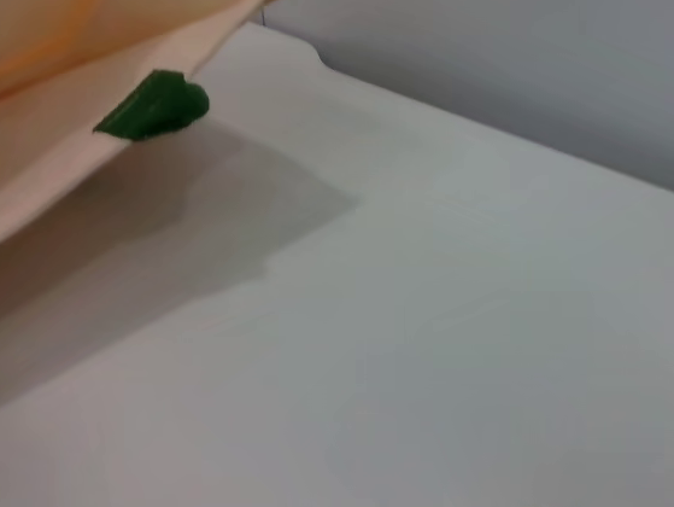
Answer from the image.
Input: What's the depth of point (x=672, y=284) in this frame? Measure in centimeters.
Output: Looks like 35.7 cm.
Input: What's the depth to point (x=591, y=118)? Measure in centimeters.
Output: Depth: 44.9 cm.
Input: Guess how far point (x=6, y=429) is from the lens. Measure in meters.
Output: About 0.290 m from the camera.
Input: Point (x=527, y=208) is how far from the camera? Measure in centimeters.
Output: About 40.3 cm from the camera.
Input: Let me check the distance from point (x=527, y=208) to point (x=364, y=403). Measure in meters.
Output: About 0.166 m.
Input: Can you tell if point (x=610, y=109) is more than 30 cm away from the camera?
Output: Yes
